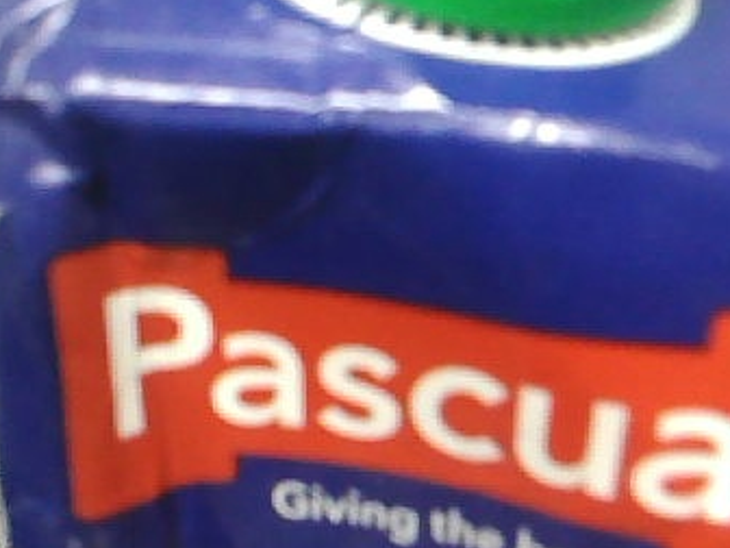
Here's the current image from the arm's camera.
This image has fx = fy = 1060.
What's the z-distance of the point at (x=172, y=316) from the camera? 2.5 inches
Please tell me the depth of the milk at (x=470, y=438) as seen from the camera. 2.5 inches
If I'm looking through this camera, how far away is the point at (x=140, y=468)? 2.7 inches
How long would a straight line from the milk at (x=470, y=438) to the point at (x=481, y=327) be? 0.3 inches
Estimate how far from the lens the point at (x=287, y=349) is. 2.5 inches
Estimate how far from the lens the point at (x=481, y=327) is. 2.4 inches
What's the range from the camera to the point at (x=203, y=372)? 2.6 inches
